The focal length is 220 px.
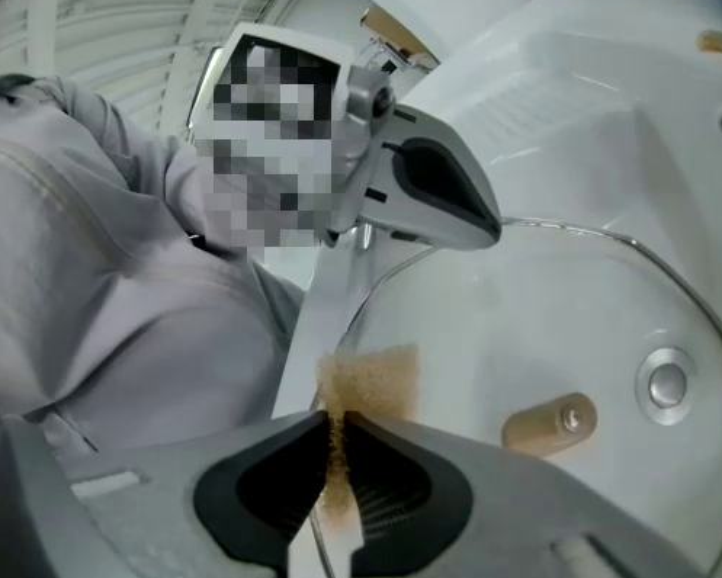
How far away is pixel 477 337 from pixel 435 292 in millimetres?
65

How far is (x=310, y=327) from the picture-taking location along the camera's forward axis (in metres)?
0.19

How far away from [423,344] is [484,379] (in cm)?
7.0

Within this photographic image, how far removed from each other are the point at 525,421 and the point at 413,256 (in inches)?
7.52

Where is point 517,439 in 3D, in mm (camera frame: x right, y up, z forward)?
(109, -99, 113)

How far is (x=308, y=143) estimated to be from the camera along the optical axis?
0.08 m

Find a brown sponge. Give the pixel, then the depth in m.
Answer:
[368,382], 0.118 m

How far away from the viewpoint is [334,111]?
80 mm

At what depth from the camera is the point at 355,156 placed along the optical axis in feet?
0.34

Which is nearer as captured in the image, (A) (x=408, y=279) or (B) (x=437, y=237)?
(B) (x=437, y=237)

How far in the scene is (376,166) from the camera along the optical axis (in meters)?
0.12

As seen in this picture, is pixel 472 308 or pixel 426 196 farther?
pixel 472 308

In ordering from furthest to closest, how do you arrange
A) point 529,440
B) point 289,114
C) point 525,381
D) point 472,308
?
point 472,308 → point 525,381 → point 529,440 → point 289,114

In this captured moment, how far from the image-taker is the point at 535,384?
0.537 feet

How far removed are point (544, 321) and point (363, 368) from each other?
185 mm

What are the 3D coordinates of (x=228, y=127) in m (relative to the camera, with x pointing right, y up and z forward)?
(-0.051, 0.066, 0.068)

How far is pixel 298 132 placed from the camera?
77 millimetres

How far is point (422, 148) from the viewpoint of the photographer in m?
0.13
